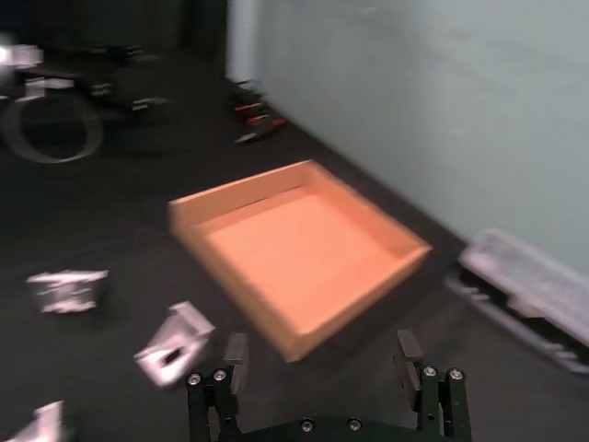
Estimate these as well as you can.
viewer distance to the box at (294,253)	16.3 inches
